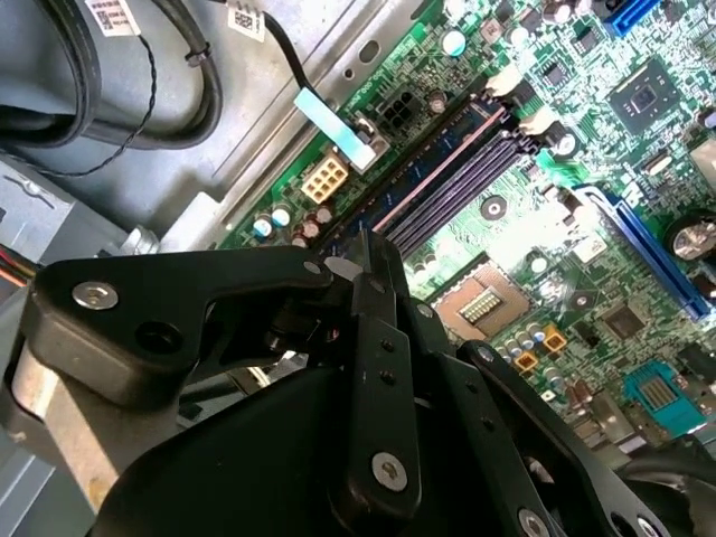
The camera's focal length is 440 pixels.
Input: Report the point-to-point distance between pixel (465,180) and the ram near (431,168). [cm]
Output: 3.5cm
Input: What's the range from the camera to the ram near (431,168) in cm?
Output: 15.8cm
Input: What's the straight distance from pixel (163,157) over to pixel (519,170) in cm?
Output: 15.8cm
